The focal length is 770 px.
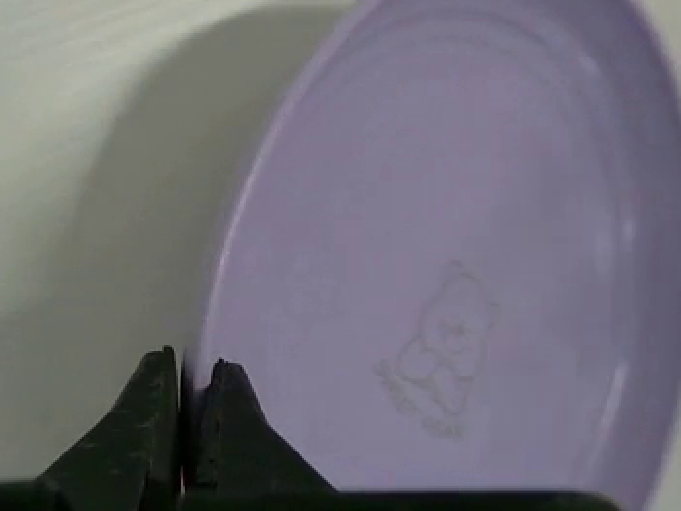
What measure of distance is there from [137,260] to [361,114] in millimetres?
70

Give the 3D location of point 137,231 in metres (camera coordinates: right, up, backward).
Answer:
(-0.052, 0.006, -0.192)

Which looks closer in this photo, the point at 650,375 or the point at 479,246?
the point at 479,246

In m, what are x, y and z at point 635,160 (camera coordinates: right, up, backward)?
(0.080, 0.026, -0.221)

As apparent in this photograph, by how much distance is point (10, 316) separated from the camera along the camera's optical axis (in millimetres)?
180

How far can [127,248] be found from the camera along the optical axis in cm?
19.2

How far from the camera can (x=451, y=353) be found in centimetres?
19.8

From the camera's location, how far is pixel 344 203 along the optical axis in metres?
0.167

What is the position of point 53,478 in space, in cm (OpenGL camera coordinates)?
(-3.3, -2.5, -8.3)

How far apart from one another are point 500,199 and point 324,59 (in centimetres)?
6.4

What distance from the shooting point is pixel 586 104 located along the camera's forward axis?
20.5 centimetres

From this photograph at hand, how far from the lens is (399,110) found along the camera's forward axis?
0.171 m

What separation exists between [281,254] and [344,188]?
0.067ft

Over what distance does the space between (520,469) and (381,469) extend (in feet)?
0.172

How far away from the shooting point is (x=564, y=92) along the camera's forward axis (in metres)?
0.200

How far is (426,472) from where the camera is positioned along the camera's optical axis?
7.87 inches

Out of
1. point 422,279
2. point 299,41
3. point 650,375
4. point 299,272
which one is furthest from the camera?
point 650,375

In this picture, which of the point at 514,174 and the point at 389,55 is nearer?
the point at 389,55

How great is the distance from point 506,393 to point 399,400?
38 millimetres

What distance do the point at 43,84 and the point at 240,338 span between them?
0.269 ft

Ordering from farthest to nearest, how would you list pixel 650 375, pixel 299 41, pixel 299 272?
pixel 650 375 > pixel 299 41 > pixel 299 272

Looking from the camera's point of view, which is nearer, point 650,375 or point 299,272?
point 299,272

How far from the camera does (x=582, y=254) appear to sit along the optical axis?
22.0 centimetres
